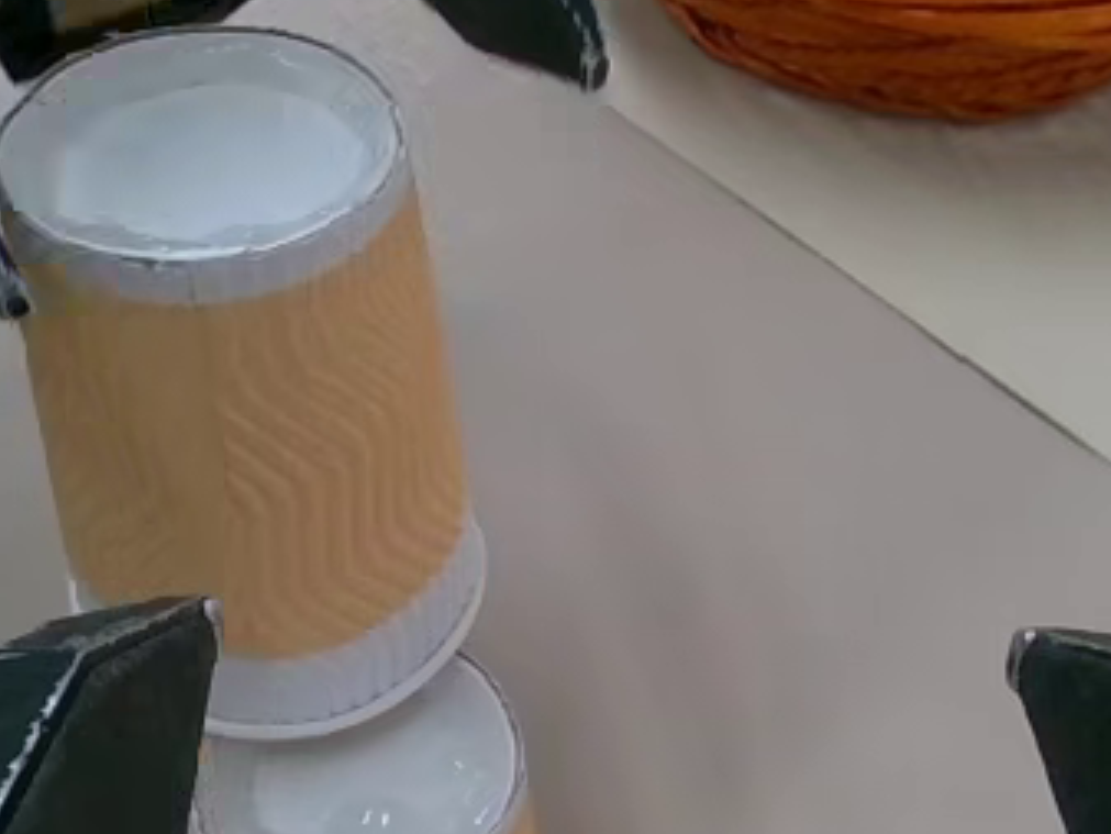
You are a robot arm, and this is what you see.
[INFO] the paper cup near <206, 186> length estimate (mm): 98
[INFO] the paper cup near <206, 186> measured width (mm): 53
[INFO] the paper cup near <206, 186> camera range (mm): 154
